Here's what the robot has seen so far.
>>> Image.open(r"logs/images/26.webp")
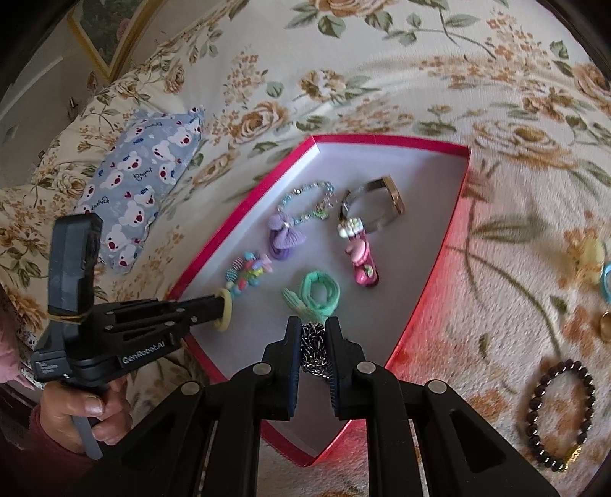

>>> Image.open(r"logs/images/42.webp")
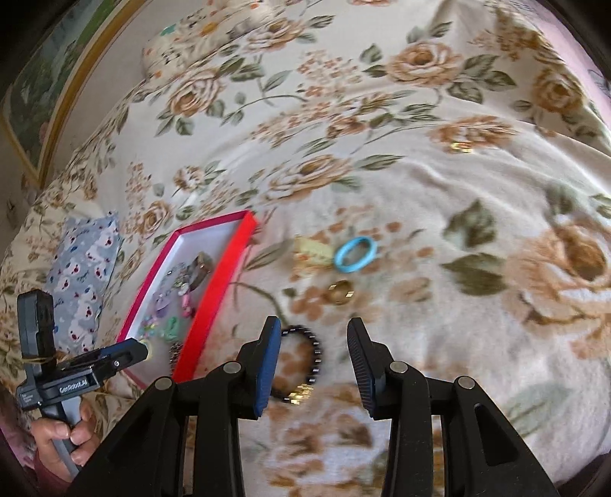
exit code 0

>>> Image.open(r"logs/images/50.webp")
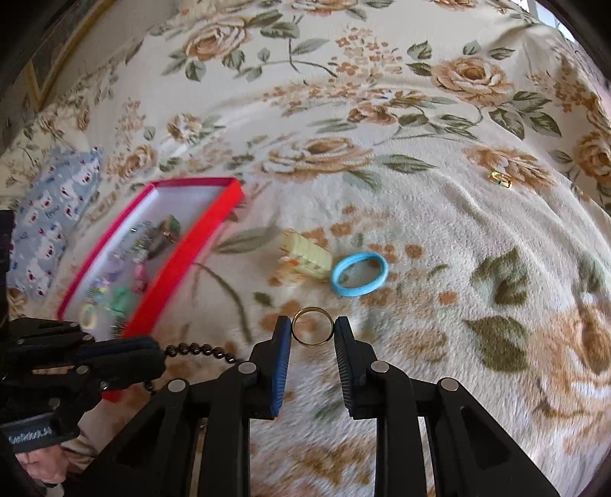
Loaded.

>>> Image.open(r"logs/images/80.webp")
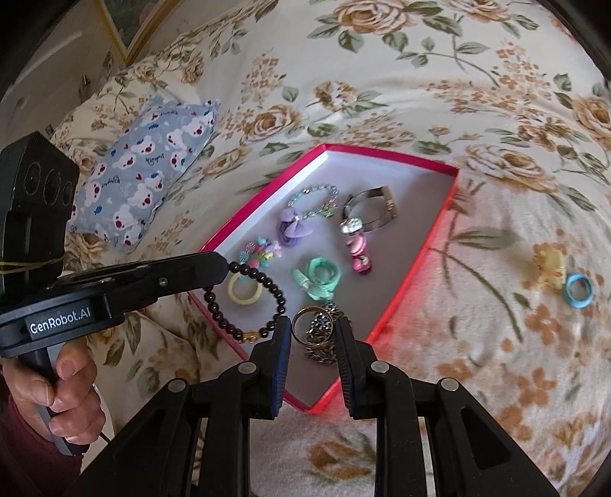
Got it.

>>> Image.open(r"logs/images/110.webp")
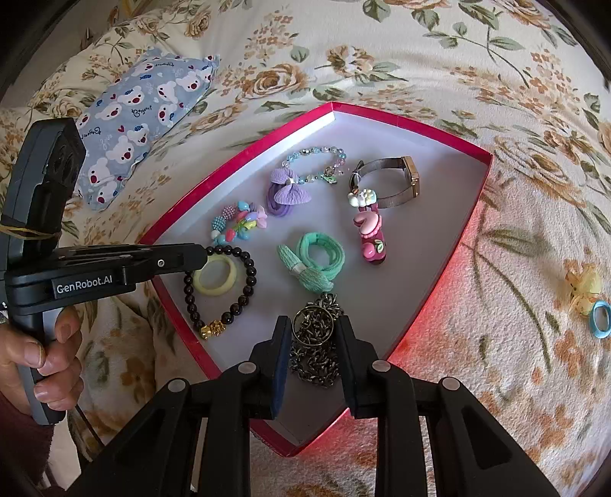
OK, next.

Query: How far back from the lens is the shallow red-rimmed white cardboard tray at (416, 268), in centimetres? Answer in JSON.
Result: {"result_cm": 14.3}
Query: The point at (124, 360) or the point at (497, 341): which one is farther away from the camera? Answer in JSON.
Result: {"result": "point at (124, 360)"}
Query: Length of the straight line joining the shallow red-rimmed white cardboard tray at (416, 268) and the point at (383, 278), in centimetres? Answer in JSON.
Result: {"result_cm": 2.5}
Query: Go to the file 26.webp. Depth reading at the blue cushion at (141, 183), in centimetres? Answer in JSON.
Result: {"result_cm": 48.6}
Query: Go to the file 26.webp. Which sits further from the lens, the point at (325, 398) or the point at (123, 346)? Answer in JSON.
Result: {"result": "point at (325, 398)"}
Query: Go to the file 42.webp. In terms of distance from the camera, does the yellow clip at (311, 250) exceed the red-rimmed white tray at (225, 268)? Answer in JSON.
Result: {"result": false}
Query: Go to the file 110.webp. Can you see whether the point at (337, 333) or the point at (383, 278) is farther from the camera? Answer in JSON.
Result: {"result": "point at (383, 278)"}
